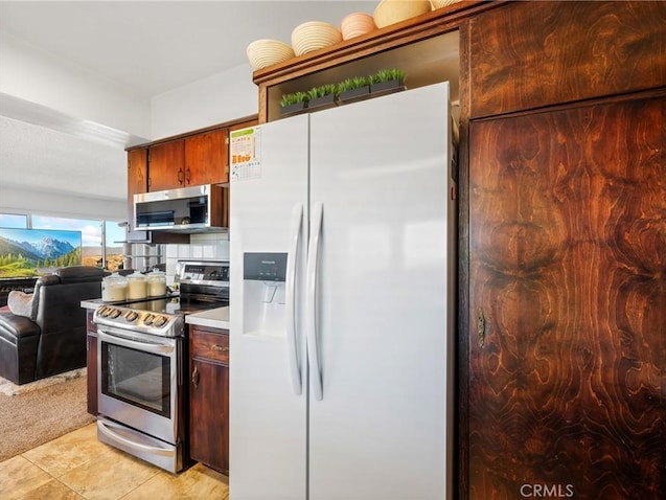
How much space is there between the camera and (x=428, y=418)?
1.11 metres

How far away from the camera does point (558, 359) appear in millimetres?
1086

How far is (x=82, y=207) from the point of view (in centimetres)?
808

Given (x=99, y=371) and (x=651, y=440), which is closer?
(x=651, y=440)

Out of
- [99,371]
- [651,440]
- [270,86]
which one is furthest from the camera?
[99,371]

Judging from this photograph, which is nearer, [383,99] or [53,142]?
[383,99]

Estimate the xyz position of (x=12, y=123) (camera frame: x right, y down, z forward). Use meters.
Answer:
(-3.44, -1.35, 3.50)

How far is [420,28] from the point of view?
129 cm

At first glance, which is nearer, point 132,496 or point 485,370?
point 485,370

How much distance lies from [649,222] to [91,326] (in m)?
3.04

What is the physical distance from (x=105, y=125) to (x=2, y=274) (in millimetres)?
6728

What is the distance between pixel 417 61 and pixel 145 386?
2320 mm

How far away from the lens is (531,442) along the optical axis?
112 centimetres

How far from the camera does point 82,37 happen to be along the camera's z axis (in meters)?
2.01

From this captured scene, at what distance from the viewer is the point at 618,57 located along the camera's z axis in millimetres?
1022

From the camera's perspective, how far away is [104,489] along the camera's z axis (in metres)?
1.79

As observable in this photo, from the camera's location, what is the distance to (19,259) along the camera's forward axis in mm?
7003

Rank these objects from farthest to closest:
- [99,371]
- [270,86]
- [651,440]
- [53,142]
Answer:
[53,142], [99,371], [270,86], [651,440]

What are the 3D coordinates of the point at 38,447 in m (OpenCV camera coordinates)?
(-1.96, 1.31, 2.17)

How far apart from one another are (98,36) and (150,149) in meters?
0.99

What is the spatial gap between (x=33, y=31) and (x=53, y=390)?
9.67ft

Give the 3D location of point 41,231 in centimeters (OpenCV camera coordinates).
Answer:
(-657, -41, 736)

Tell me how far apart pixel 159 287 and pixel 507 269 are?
8.09ft
